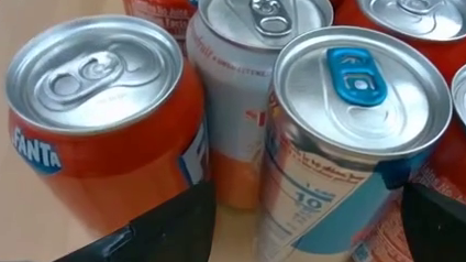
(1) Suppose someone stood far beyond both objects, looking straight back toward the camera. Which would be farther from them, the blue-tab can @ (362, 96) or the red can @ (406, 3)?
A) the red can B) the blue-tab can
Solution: B
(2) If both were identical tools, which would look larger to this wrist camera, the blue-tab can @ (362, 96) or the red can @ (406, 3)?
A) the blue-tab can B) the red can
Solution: A
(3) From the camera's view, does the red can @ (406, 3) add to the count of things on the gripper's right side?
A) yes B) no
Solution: A
